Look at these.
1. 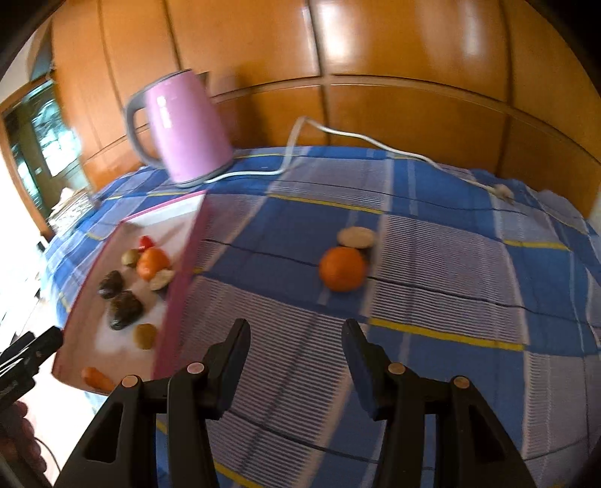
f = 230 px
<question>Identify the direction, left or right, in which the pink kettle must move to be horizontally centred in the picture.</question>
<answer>right</answer>
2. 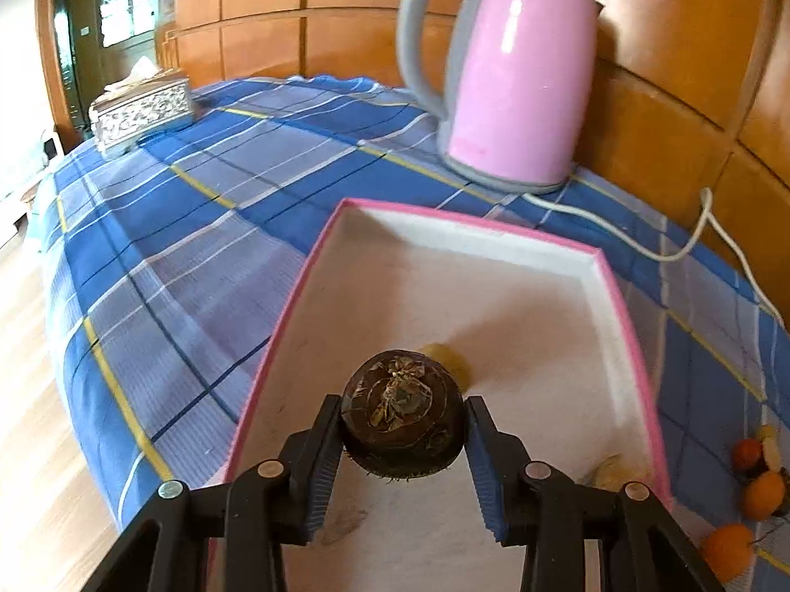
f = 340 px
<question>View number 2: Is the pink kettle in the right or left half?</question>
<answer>right</answer>
